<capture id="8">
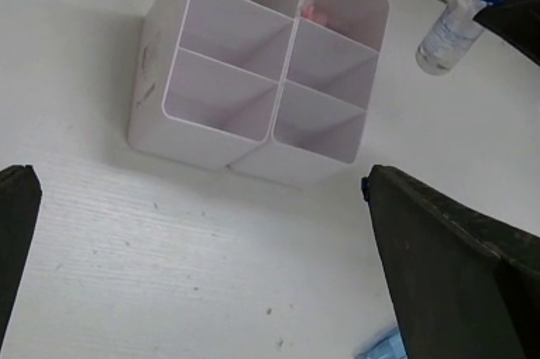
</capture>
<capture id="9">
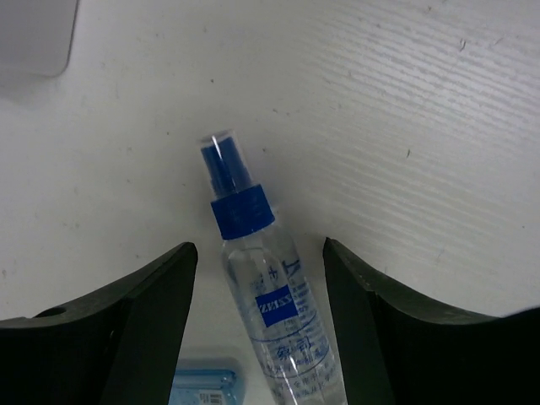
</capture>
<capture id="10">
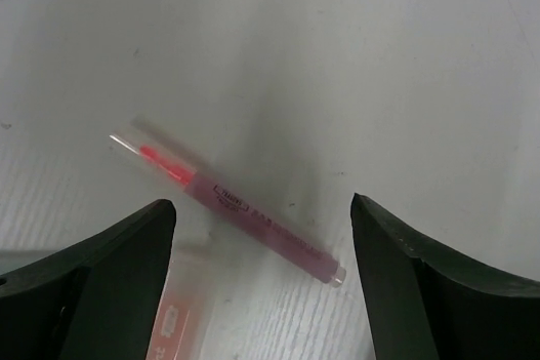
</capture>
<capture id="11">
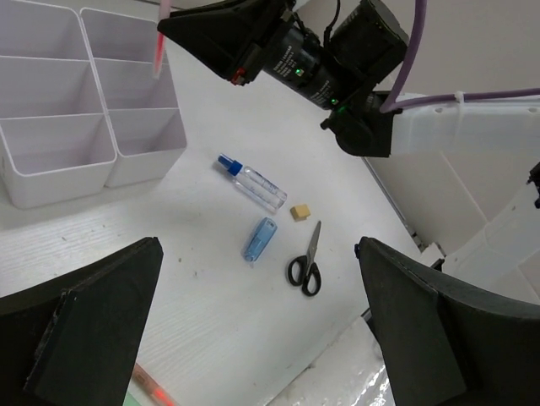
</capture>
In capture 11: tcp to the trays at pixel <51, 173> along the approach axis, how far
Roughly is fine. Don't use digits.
six inches
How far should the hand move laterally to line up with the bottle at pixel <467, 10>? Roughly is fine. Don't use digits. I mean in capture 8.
seven inches to the right
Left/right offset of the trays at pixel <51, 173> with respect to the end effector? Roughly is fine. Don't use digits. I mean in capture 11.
eight inches to the left
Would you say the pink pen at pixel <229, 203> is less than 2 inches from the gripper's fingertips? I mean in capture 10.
yep
